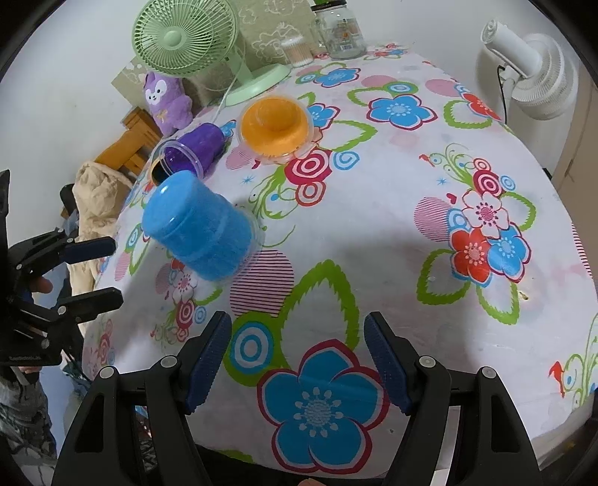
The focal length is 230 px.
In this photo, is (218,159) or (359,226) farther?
(218,159)

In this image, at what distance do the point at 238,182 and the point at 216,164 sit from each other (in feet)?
0.269

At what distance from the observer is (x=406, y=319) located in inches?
4.86

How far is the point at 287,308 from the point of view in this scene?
0.159 meters

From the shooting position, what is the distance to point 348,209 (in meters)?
0.174

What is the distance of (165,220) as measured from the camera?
128 millimetres

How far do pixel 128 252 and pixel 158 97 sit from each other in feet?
1.401

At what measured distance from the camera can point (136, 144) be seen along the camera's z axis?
1.880 feet

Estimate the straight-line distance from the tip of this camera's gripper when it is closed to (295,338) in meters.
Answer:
0.026

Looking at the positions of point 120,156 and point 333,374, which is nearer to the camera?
point 333,374

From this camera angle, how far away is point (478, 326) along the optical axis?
101mm

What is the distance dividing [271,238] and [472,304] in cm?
16.0

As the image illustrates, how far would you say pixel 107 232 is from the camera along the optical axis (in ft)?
1.915

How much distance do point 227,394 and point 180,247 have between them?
0.371 feet

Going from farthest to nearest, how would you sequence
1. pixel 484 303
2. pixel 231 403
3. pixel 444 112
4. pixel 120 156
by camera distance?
1. pixel 120 156
2. pixel 444 112
3. pixel 231 403
4. pixel 484 303

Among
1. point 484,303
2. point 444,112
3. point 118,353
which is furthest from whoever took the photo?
point 118,353

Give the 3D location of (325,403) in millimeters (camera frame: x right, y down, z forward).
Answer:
(17, 90, 119)

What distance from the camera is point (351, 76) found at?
11.22 inches

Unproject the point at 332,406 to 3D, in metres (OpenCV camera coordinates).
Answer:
(0.021, 0.091, 0.116)

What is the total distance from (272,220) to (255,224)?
0.68 inches

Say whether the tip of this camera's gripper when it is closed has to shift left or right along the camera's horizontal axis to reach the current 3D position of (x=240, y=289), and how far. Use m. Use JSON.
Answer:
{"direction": "left", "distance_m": 0.048}

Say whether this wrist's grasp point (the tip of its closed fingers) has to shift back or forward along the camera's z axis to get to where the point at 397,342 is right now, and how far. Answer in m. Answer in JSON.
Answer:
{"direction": "back", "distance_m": 0.046}

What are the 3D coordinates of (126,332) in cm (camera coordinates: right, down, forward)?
(-22.5, 10.1, 22.9)

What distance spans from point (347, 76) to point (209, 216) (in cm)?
33.6

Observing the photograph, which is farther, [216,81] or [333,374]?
[216,81]

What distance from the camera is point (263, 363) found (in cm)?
14.7

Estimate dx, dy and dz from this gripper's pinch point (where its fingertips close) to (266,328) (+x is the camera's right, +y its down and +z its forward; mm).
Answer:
(-23, 16, 29)
